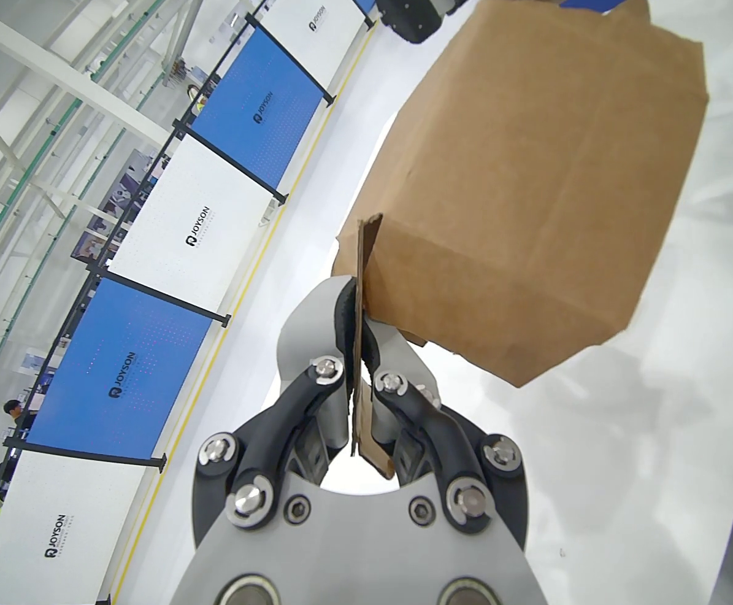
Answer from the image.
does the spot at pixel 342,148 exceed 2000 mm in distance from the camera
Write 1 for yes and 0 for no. 1
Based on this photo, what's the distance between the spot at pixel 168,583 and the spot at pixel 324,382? Approximately 262.3 cm
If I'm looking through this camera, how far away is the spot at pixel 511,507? Approximately 6.2 cm
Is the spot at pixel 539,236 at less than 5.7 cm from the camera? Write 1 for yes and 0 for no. 0
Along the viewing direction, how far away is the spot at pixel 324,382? Approximately 8.6 cm
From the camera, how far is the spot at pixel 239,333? Approximately 237.8 cm
